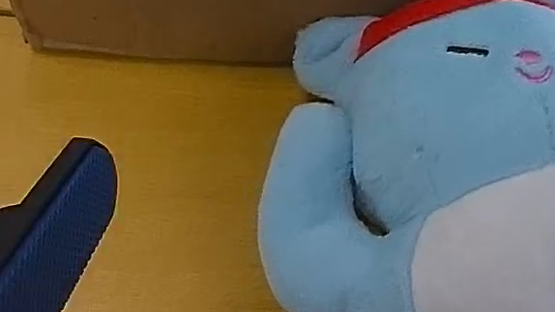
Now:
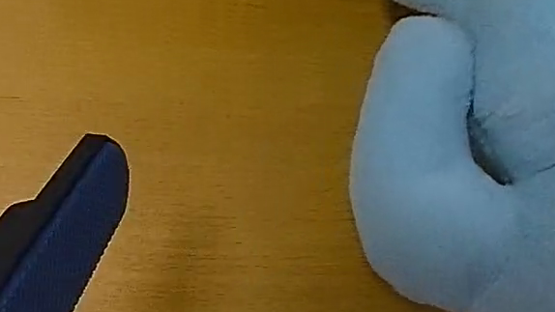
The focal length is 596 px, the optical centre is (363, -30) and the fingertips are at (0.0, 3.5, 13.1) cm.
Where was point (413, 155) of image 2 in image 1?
[302, 213]
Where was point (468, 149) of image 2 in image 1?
[350, 206]
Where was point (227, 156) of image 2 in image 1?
[167, 216]
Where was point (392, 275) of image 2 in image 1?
[291, 307]
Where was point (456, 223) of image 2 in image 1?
[333, 266]
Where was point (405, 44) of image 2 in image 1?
[297, 127]
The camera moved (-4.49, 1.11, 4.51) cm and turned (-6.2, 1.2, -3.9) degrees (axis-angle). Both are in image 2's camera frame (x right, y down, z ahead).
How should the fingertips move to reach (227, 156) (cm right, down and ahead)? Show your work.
Same point in image 1: (167, 216)
Lens distortion: too large to triangulate
Depth by eye ≈ 18.1 cm
Right of the camera ≈ -4.3 cm
Down from the camera ≈ 6.0 cm
From the fingertips = (right, down, depth) − fingertips = (-4.3, 6.0, 18.1) − (0.0, 3.5, 13.1) = (-4.3, 2.5, 5.0) cm
Between the fingers? no
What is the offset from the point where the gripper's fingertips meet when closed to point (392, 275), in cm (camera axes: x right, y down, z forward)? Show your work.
Same point in image 1: (291, 307)
Lens distortion: too large to triangulate
Depth by eye ≈ 14.8 cm
Right of the camera ≈ 0.8 cm
Down from the camera ≈ 8.4 cm
From the fingertips = (right, down, depth) − fingertips = (0.8, 8.4, 14.8) − (0.0, 3.5, 13.1) = (0.8, 4.9, 1.7) cm
Between the fingers? no
